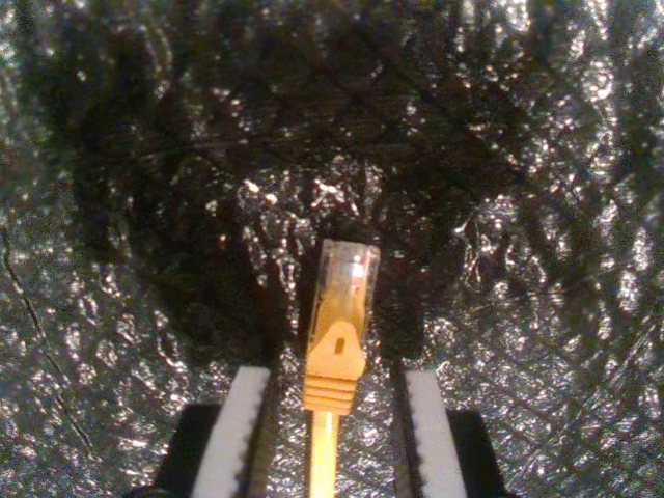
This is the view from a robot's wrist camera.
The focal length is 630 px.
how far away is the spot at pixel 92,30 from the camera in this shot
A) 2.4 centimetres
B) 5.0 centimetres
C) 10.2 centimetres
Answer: C
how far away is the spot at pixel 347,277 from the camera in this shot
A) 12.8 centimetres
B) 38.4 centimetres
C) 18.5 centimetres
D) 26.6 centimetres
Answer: A
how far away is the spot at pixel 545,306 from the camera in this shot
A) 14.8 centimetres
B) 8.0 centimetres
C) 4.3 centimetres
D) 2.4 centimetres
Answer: A
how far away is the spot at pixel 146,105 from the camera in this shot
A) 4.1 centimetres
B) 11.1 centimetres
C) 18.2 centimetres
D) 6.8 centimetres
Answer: B
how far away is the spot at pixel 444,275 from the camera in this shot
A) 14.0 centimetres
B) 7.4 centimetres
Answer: A
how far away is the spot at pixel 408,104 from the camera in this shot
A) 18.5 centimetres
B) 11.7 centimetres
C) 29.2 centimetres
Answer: B
